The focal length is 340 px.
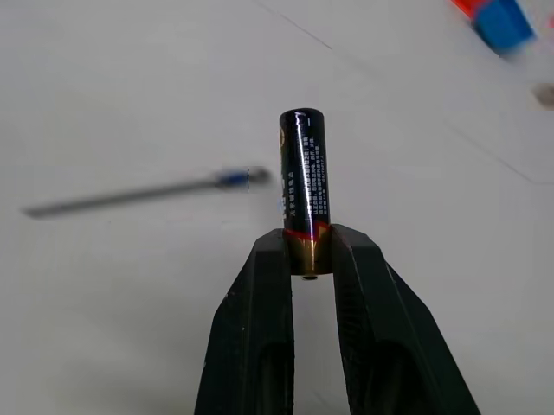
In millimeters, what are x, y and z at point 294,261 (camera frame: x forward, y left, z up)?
(95, -6, -15)

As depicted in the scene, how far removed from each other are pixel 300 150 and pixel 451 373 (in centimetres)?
6.5

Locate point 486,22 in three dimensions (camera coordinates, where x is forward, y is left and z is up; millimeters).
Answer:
(319, -200, 175)

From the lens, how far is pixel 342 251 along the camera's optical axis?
0.082 metres

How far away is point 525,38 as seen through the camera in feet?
1.026

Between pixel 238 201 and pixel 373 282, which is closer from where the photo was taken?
pixel 373 282

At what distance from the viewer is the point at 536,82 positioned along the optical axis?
33.8 centimetres

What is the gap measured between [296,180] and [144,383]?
8.9cm

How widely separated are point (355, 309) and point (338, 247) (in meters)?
0.020

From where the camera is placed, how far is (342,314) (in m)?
0.078

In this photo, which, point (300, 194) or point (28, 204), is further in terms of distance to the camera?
point (28, 204)

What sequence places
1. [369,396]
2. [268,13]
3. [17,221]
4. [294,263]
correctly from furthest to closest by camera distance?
[268,13], [17,221], [294,263], [369,396]

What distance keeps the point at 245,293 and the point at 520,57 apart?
42.1 centimetres

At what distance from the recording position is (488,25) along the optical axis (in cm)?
31.9

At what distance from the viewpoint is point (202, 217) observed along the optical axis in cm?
15.7

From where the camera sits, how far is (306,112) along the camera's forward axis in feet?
0.327

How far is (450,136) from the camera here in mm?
252

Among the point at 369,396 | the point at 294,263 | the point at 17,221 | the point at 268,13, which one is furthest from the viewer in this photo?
the point at 268,13

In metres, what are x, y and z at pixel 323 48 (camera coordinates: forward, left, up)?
(0.244, -0.036, 0.114)

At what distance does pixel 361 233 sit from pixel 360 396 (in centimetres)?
3.8

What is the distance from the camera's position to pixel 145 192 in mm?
154

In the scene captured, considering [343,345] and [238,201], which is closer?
[343,345]
